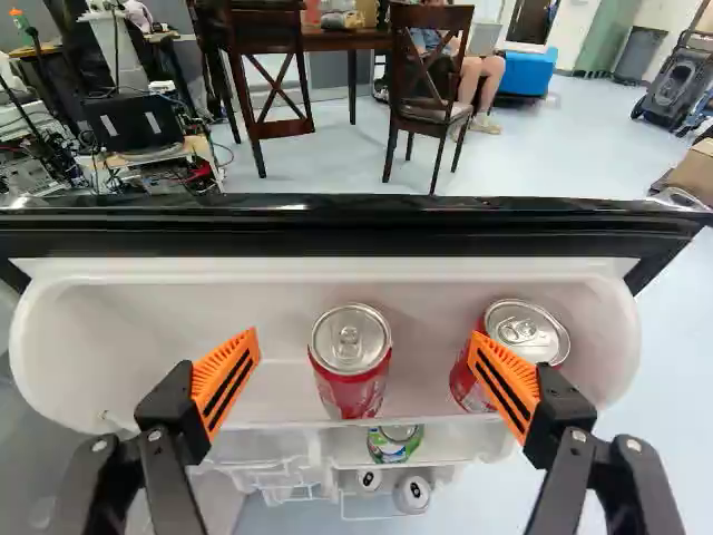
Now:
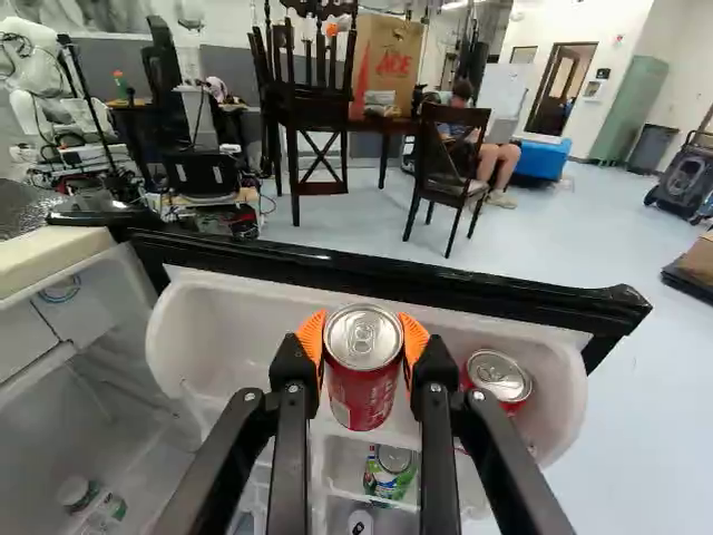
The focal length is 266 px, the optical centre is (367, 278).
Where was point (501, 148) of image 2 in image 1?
[485, 62]
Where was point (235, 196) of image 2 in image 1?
[181, 148]
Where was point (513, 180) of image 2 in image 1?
[496, 100]
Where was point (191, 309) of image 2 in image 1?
[71, 320]
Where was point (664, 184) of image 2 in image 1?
[652, 94]
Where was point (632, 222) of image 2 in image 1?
[620, 138]
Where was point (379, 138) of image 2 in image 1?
[343, 59]
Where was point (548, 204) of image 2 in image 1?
[535, 125]
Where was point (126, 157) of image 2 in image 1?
[47, 117]
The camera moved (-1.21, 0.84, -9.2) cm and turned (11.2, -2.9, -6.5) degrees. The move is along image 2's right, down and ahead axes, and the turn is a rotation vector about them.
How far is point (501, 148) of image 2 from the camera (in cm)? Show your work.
Same point in image 1: (485, 62)
Lens distortion: small
With the camera's turn undone = (485, 62) rotated by (-11.2, 2.9, 6.5) degrees = (505, 147)
Disparity in x = 505 − 501 = 4 px, too small to triangulate
Depth ≈ 253.5 cm
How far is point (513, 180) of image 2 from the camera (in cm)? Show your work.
Same point in image 1: (496, 100)
Lens distortion: small
With the camera's turn undone = (496, 100) rotated by (-11.2, 2.9, 6.5) degrees = (515, 178)
Disparity in x = 515 − 513 = 2 px, too small to triangulate
Depth ≈ 385.7 cm
